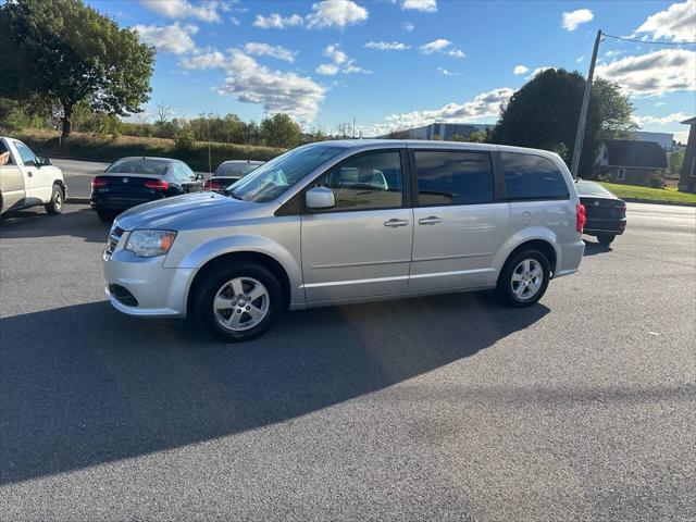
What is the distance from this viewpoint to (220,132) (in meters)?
46.2

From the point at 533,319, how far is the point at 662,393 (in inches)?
68.5

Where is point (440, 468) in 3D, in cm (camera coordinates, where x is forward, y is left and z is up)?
(276, -53, -119)

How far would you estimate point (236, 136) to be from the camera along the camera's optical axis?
46594 mm

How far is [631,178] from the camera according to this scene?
6053 cm

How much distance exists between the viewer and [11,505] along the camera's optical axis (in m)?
2.33

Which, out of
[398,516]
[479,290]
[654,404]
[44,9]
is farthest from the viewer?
[44,9]

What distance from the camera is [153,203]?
486cm

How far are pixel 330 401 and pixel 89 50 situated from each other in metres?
38.2

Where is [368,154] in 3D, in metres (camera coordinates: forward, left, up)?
(4.69, -0.20, 1.04)

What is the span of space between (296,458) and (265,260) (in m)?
2.00

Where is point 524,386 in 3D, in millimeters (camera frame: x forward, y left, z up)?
(3801, -1399, -994)

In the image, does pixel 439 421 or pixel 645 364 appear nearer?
pixel 439 421

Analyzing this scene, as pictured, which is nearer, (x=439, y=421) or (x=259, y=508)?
(x=259, y=508)

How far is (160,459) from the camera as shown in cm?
273

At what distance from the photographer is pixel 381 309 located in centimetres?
550

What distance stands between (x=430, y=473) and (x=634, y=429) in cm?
158

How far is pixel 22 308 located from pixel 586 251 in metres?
9.70

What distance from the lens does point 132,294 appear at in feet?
13.4

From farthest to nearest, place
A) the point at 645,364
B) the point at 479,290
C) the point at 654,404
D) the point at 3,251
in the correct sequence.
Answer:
the point at 3,251 > the point at 479,290 > the point at 645,364 > the point at 654,404

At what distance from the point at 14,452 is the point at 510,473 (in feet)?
9.24

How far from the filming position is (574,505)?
8.24 ft

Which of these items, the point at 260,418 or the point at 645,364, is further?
the point at 645,364
